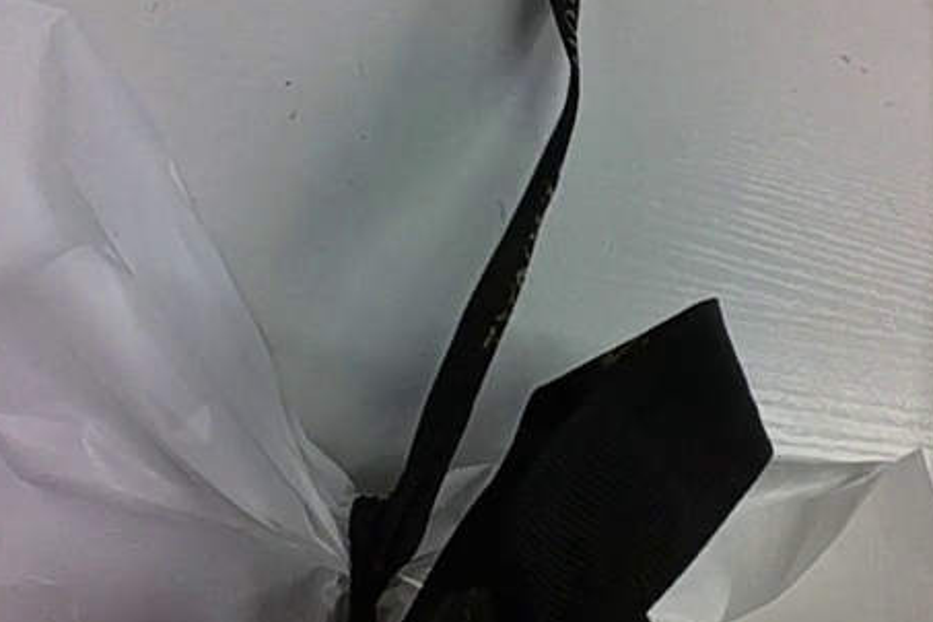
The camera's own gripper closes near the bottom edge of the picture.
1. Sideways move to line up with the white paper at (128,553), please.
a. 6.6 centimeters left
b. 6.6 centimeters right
a
